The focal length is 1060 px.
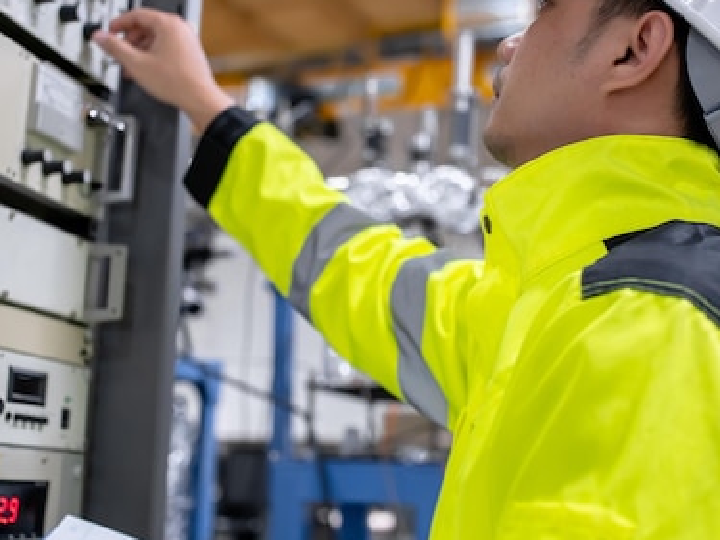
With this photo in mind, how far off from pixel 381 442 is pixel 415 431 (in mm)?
208

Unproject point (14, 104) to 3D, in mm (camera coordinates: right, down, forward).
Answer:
(-417, -199, 1273)

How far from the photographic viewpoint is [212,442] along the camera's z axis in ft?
12.8

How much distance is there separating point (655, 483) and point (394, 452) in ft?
9.33

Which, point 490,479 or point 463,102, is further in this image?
point 463,102

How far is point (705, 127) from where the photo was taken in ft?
3.34

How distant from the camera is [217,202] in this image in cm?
148

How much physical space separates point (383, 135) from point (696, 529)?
2.93m

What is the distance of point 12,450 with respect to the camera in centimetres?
128

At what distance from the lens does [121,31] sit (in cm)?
147

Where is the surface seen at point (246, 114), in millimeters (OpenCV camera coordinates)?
(-160, -220, 1487)

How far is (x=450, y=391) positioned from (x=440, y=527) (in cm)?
41

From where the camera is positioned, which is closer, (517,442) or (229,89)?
(517,442)

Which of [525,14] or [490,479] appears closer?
[490,479]

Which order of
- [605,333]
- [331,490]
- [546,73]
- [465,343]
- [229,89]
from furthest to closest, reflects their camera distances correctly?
[229,89]
[331,490]
[465,343]
[546,73]
[605,333]

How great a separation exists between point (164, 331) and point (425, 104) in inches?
209

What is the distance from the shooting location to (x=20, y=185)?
1.29 metres

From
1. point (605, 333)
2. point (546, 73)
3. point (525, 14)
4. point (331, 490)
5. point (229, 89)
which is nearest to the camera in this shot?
point (605, 333)

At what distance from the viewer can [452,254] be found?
1483mm

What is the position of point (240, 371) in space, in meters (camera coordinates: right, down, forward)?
(-0.93, 0.80, 8.30)

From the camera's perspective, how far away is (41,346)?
1.34 m

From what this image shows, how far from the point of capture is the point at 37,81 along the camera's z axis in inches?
51.5

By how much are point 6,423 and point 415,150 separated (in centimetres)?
229
